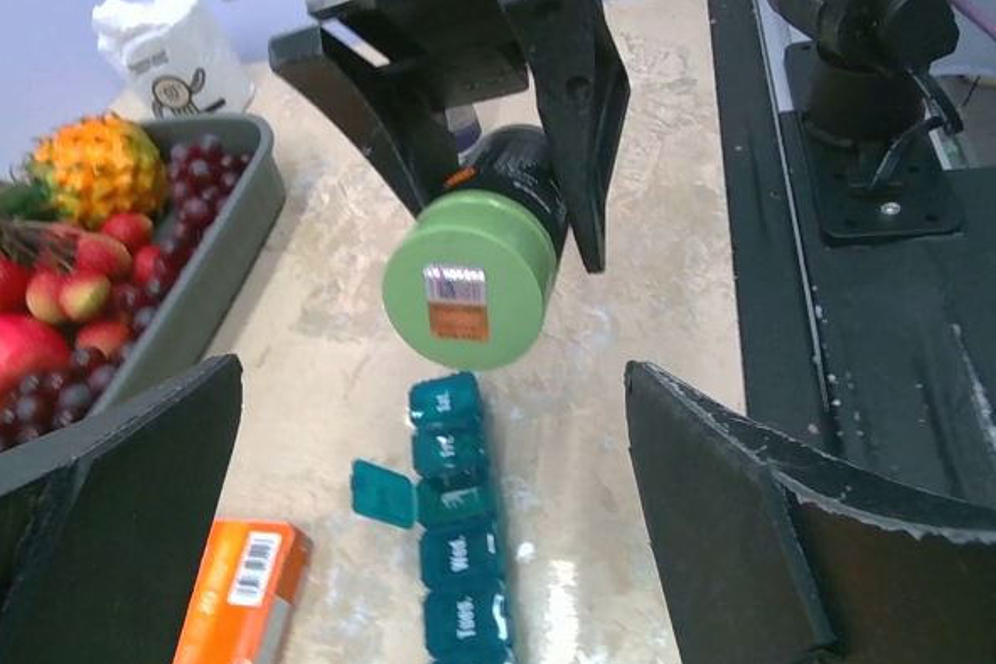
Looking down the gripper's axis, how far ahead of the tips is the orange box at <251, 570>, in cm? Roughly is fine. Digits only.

3

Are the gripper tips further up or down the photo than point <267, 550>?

up

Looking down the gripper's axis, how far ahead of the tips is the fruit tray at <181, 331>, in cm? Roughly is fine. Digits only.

19

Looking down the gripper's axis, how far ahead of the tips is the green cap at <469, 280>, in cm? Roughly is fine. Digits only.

4

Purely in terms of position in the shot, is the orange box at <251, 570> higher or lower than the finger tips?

lower

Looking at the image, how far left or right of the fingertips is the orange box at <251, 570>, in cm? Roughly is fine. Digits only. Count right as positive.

-10

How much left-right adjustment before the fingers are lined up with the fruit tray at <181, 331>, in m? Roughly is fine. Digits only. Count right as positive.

-0.18

